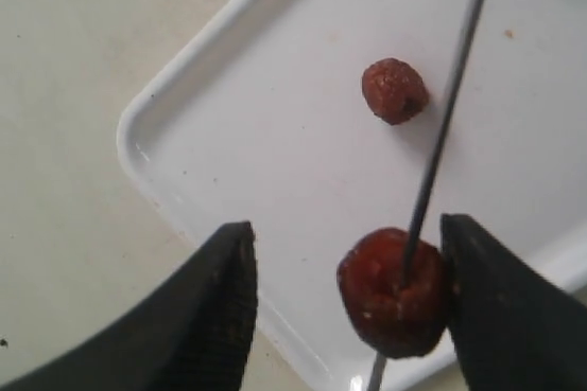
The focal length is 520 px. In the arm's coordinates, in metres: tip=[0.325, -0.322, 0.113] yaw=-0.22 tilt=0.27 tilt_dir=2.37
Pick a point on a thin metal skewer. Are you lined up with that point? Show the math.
Thin metal skewer: pixel (451, 94)
Going straight down, the gripper lands at: (345, 261)
Error right in the picture ≈ 0.020 m
Error up in the picture ≈ 0.021 m
Picture right, in the arm's axes = (cos(yaw), sin(yaw)) = (cos(-0.22), sin(-0.22)) = (0.976, -0.218)
Picture up, in the arm's axes = (-sin(yaw), cos(yaw)) = (0.218, 0.976)
Move = error right × picture right + error up × picture up = 0.020 × (0.976, -0.218) + 0.021 × (0.218, 0.976) = (0.024, 0.016) m
Target = tip + move = (0.325, -0.322) + (0.024, 0.016) = (0.349, -0.306) m
Length of the move = √(0.024² + 0.016²) = 0.029 m
Lined up (within 0.02 m)? 0.029 ≥ 0.02, so no
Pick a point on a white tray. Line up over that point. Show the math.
White tray: pixel (266, 136)
Going straight down, the gripper lands at: (345, 261)
Error right in the picture ≈ -0.066 m
Error up in the picture ≈ -0.003 m
Picture right, in the arm's axes = (cos(yaw), sin(yaw)) = (cos(-0.22), sin(-0.22)) = (0.976, -0.218)
Picture up, in the arm's axes = (-sin(yaw), cos(yaw)) = (0.218, 0.976)
Move = error right × picture right + error up × picture up = -0.066 × (0.976, -0.218) + (-0.003) × (0.218, 0.976) = (-0.065, 0.011) m
Target = tip + move = (0.325, -0.322) + (-0.065, 0.011) = (0.260, -0.311) m
Length of the move = √((-0.065)² + 0.011²) = 0.066 m
Lined up before the move (within 0.02 m)? 0.066 ≥ 0.02, so no
